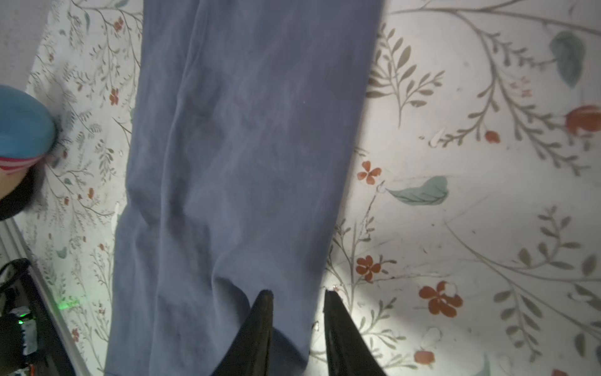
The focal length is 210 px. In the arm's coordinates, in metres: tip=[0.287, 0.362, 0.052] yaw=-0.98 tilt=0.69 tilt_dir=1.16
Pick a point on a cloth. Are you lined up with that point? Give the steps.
Cloth: pixel (253, 73)
Going straight down, the gripper lands at: (323, 279)
Gap right in the picture: about -0.043 m
Gap up in the picture: about 0.125 m
Picture right, in the arm's axes = (cos(yaw), sin(yaw)) = (cos(-0.98), sin(-0.98)) = (0.557, -0.830)
Picture up, in the arm's axes = (-sin(yaw), cos(yaw)) = (0.830, 0.557)
Move = gap right * picture right + gap up * picture up = -0.043 * (0.557, -0.830) + 0.125 * (0.830, 0.557) = (0.080, 0.105) m
New position = tip + move = (0.287, 0.362) + (0.080, 0.105) = (0.367, 0.467) m
Length of the move = sqrt(0.080^2 + 0.105^2) = 0.132 m
Lined up (within 0.02 m)? 0.132 >= 0.02, so no
